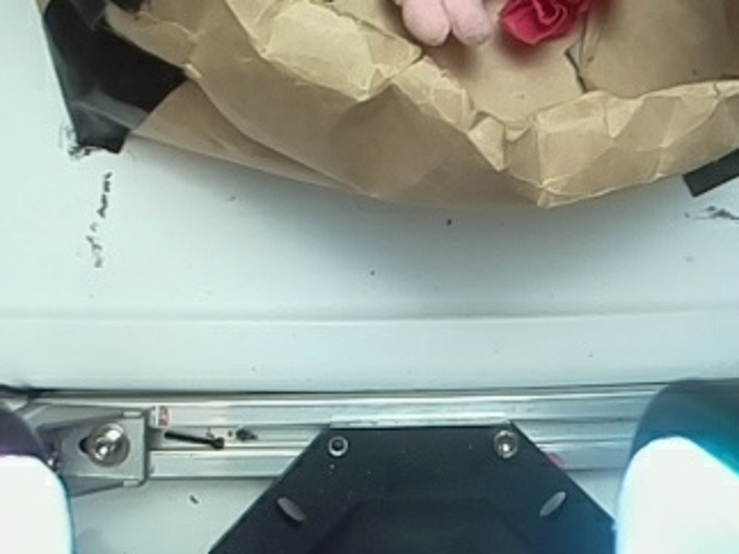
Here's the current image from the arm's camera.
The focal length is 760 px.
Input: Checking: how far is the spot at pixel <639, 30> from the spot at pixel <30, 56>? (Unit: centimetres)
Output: Around 22.9 cm
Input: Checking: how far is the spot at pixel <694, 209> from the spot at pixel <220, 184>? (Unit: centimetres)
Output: Around 17.9 cm
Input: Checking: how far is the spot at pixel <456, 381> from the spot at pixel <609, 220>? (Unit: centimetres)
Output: Around 8.3 cm
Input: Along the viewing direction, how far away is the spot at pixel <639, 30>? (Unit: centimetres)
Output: Around 27.4 cm
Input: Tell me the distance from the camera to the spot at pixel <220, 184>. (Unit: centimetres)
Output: Around 27.7 cm
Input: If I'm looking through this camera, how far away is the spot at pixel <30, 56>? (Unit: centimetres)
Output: Around 27.0 cm
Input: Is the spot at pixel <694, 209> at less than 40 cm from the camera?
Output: Yes
